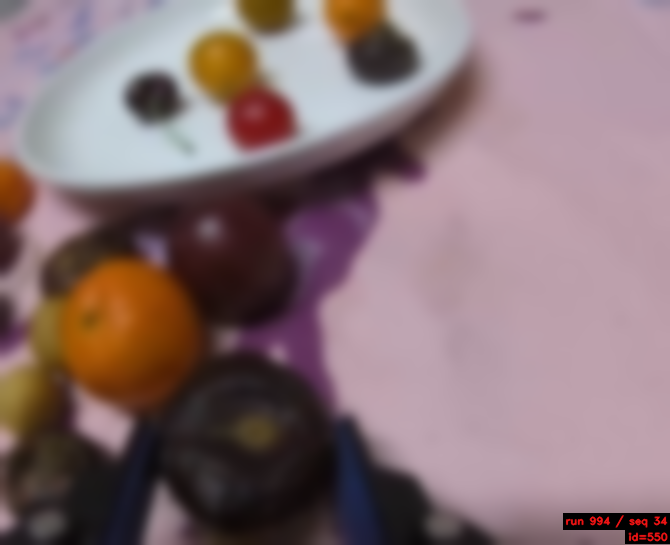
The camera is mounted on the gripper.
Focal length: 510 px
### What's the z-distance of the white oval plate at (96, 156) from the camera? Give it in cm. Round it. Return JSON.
{"estimate_cm": 24}

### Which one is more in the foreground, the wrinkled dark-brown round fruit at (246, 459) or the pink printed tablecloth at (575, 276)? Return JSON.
{"estimate": "wrinkled dark-brown round fruit"}

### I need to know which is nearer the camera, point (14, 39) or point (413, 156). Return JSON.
{"estimate": "point (413, 156)"}

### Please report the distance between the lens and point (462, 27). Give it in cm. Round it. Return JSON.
{"estimate_cm": 22}

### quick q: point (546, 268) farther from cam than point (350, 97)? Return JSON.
{"estimate": false}

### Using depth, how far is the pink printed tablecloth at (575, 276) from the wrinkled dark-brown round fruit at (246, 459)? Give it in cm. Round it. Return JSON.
{"estimate_cm": 12}

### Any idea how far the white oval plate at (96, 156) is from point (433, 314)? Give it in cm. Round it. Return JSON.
{"estimate_cm": 19}

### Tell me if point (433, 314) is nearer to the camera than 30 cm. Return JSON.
{"estimate": true}

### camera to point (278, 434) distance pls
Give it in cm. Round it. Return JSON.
{"estimate_cm": 11}

